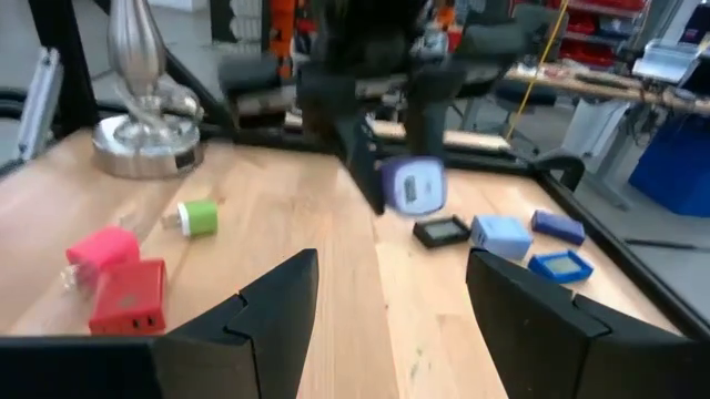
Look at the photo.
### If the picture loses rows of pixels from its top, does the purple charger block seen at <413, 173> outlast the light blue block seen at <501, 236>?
No

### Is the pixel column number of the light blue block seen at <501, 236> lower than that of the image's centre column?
No

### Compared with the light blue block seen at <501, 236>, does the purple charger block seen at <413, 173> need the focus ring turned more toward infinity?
No

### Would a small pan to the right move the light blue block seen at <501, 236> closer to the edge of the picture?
No

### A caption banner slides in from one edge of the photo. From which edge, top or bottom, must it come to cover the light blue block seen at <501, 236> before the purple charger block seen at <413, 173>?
Bottom

